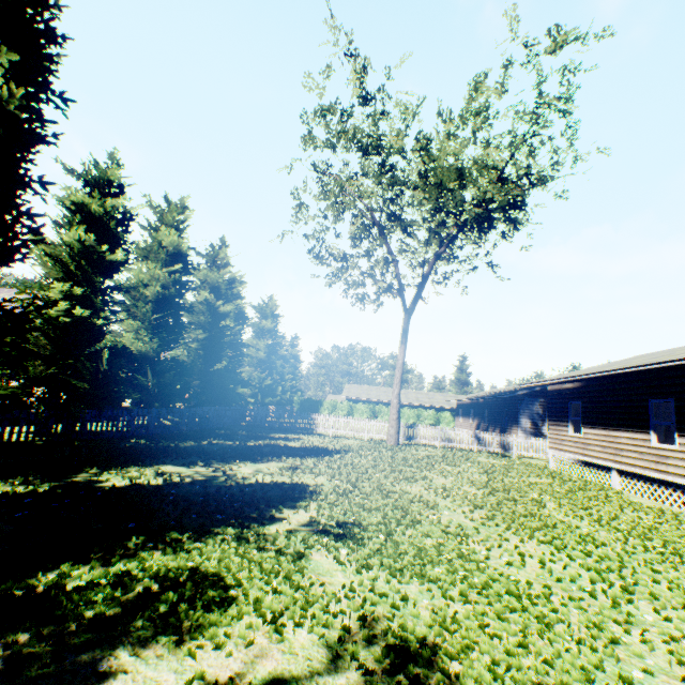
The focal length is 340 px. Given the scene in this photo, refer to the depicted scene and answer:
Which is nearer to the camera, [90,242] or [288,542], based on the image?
[288,542]

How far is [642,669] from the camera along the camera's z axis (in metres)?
3.23

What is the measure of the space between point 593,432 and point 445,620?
1502cm

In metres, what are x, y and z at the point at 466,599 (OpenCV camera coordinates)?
(1.48, 3.08, 4.10)

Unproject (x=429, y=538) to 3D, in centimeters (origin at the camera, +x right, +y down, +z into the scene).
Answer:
(155, 349, 608)

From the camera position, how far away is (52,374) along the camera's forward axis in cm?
1159

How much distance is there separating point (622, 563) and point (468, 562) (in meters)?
2.93

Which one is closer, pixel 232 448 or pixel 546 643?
pixel 546 643

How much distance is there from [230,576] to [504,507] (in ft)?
23.1

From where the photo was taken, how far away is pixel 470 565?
16.5 ft

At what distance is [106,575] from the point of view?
12.3ft

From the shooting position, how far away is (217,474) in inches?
352

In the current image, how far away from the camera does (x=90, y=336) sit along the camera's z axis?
40.8 ft

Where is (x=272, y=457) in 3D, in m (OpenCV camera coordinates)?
(-2.51, 4.12, 12.25)

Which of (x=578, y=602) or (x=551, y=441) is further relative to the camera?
(x=551, y=441)

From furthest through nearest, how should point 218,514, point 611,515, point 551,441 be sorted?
point 551,441 > point 611,515 > point 218,514

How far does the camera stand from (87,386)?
1172cm

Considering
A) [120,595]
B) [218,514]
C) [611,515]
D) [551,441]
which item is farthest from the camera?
[551,441]

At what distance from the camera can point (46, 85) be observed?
870 centimetres

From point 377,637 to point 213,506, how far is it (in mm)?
4212

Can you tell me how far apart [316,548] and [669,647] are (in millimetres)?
4177

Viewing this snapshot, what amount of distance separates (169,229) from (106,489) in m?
14.3

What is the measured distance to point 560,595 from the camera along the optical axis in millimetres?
4543
